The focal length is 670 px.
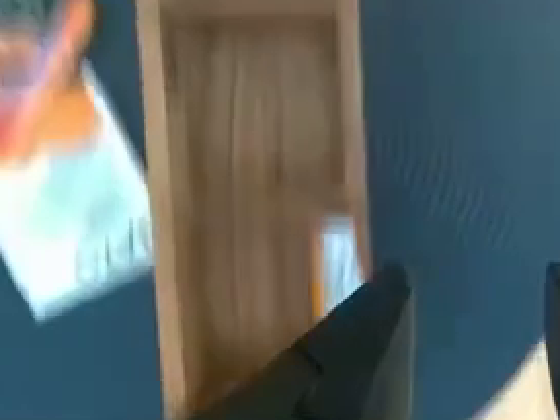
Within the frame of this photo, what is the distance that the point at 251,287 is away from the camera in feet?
0.972

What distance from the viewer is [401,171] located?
298mm

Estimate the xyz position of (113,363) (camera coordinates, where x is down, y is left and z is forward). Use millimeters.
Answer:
(68, 70, 316)

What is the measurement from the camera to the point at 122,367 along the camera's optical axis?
0.315 meters

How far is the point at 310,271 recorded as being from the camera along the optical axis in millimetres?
294

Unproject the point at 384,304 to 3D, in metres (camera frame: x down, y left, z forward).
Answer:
(0.012, -0.014, 0.086)

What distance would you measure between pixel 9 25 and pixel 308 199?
145 mm

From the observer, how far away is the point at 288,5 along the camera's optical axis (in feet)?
0.859

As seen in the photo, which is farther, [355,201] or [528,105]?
[528,105]

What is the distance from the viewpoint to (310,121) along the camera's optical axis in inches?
11.47

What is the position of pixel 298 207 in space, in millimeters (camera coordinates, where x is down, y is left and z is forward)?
(-1, -9, 289)

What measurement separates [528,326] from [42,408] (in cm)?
22.0

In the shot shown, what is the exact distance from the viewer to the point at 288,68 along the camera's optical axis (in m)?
0.291

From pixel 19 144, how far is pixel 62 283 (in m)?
0.062

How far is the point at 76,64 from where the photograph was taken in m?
0.306

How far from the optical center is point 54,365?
318 millimetres

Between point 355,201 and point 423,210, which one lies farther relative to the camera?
point 423,210

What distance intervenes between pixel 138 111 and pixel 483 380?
197 mm

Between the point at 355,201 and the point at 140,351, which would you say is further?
the point at 140,351

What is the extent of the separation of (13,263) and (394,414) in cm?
26.1

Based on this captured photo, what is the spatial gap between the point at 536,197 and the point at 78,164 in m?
0.203
